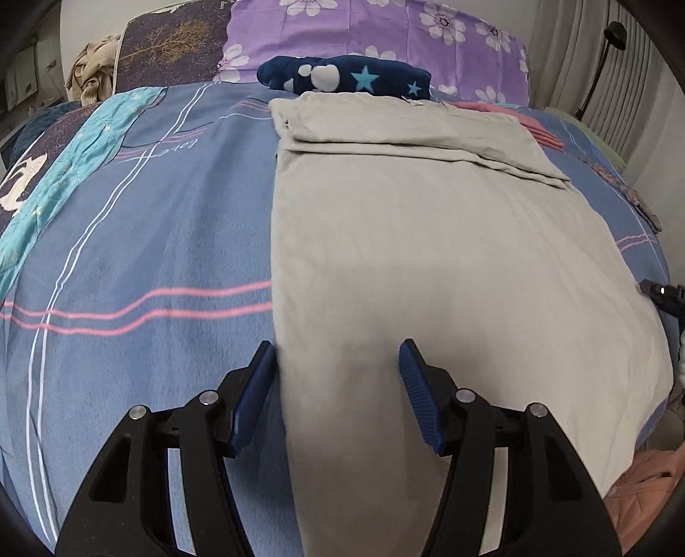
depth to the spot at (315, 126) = 0.26 m
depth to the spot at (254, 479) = 0.08 m
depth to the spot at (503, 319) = 0.13 m
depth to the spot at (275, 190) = 0.18 m
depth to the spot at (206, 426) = 0.06 m
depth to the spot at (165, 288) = 0.13 m
